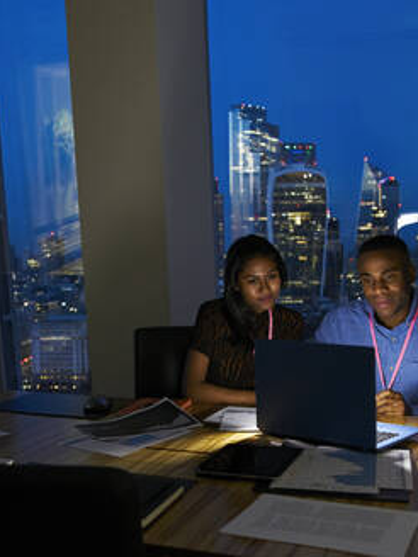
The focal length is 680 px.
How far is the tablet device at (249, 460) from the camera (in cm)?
158.1
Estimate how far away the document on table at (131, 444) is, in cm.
181.0
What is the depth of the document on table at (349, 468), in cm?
150.2
